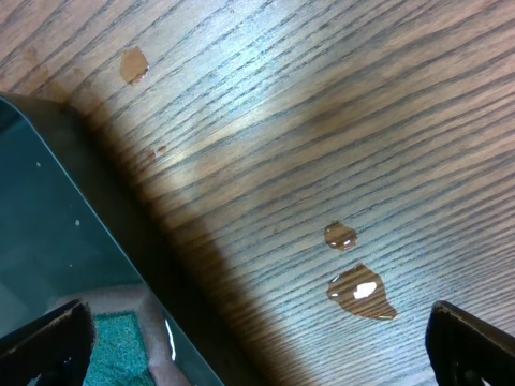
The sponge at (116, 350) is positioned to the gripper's left.
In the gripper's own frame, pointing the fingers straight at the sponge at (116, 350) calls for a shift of 6.8cm left and 6.5cm down.
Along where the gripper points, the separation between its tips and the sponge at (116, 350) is 4.6cm.
